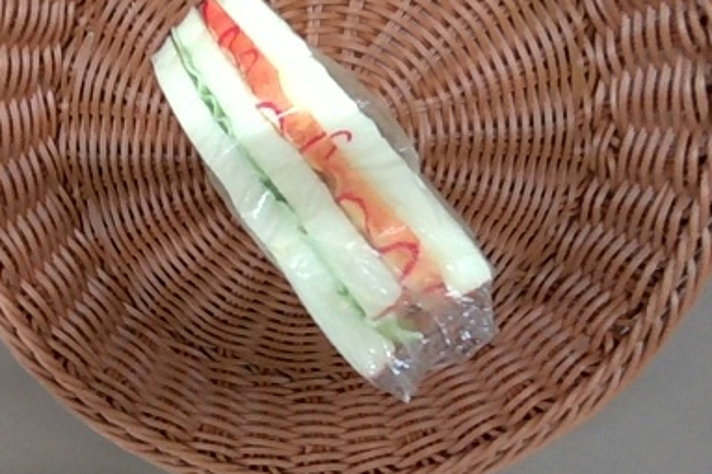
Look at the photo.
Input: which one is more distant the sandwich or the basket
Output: basket
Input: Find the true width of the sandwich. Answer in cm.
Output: 5.6
